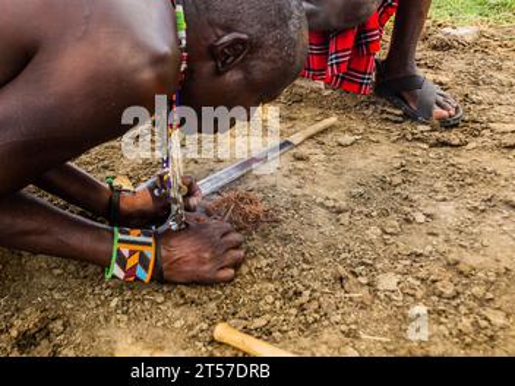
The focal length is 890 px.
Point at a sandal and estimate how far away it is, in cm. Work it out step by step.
Position in the image: (422, 94)
Edge pixels: (378, 70), (461, 119)
Size in pixels = √((461 - 378)² + (119 - 70)²) = 96 px
True size ≈ 17.9 cm
Depth = focal length × true size / size in pixels = 890 × 17.9 / 96 = 165.9 cm
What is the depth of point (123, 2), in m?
1.000
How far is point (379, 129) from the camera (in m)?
1.641
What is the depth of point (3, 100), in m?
1.005
